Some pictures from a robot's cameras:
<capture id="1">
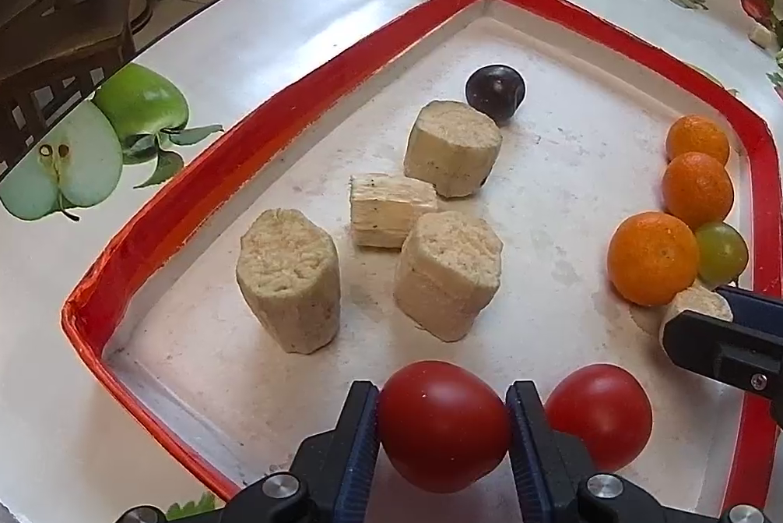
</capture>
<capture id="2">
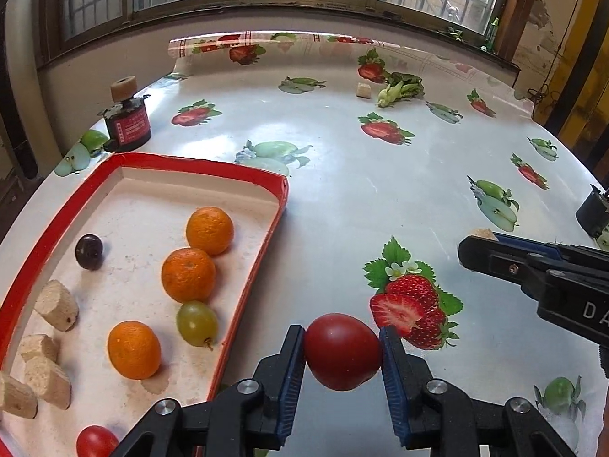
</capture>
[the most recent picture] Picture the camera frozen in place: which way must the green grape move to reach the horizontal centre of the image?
right
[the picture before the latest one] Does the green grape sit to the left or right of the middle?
right
